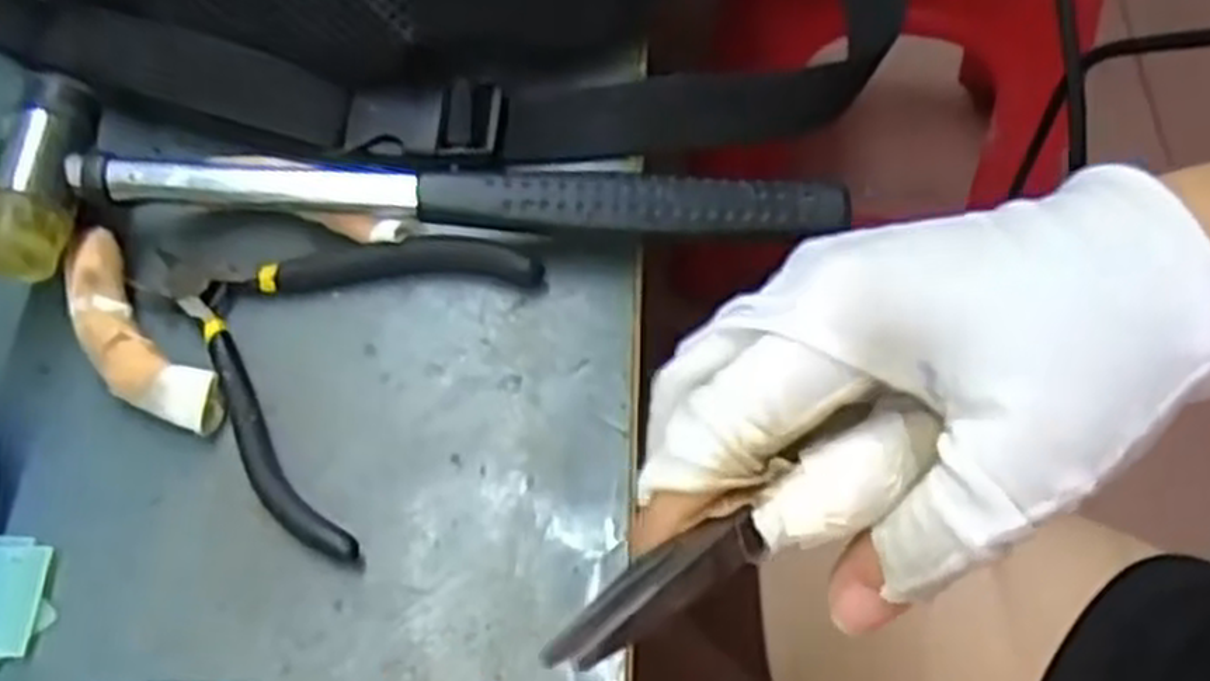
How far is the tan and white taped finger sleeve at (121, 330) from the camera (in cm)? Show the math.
Endpoints: (78, 238), (217, 431)
True size ≈ 6.8 cm
Apparent size = √((217 − 78)² + (431 − 238)²) = 238 px
Focal length ≈ 1090 px
Distance from the camera = focal length × true size / apparent size = 1090 × 6.8 / 238 = 31.1 cm
